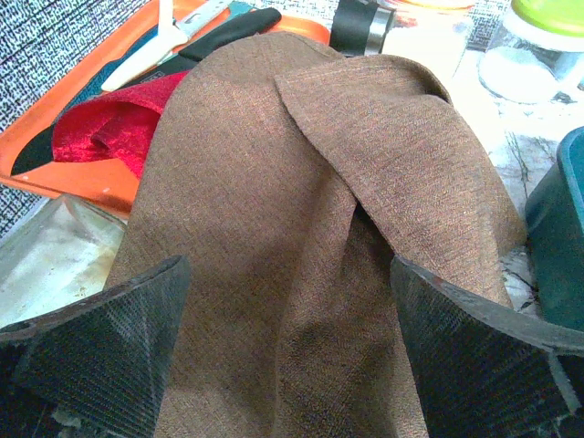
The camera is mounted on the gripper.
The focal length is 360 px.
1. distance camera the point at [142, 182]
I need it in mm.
Looks like 200 millimeters.
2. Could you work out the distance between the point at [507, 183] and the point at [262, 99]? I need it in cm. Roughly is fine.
Straight line: 22 centimeters.
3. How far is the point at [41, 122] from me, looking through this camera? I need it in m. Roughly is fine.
Around 0.30 meters.
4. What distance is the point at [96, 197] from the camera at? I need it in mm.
It's 260 millimeters away.
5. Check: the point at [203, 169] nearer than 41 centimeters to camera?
Yes
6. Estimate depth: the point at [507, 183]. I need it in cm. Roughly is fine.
Around 30 centimeters.
